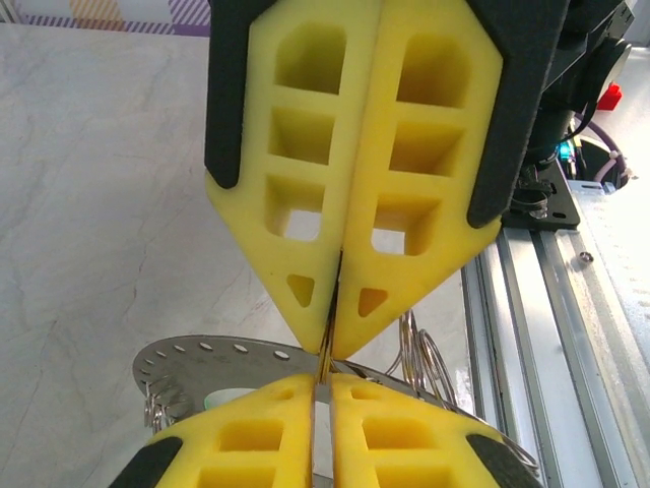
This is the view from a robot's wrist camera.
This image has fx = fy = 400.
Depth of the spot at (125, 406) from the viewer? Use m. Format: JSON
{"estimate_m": 0.234}

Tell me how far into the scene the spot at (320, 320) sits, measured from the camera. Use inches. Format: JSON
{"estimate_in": 2.8}

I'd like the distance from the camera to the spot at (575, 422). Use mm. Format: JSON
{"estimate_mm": 229}

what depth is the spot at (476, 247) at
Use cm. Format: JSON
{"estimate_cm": 6.6}

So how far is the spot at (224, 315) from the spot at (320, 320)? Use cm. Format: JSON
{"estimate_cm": 21.7}

